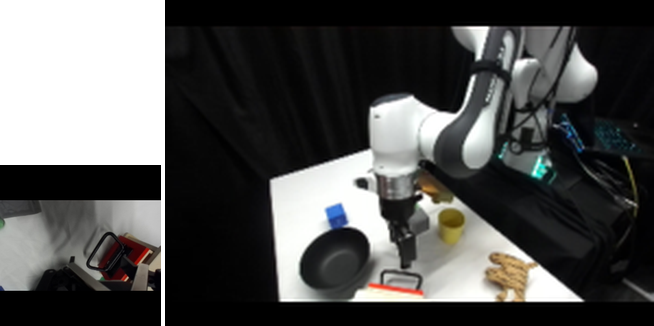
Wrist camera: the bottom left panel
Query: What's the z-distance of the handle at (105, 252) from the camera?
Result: approximately 26.4 centimeters
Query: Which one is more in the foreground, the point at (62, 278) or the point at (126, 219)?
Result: the point at (62, 278)
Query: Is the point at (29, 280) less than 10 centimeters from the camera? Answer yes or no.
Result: no
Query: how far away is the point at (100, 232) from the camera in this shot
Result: approximately 23.9 centimeters
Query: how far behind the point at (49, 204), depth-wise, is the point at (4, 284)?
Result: approximately 4.8 centimeters
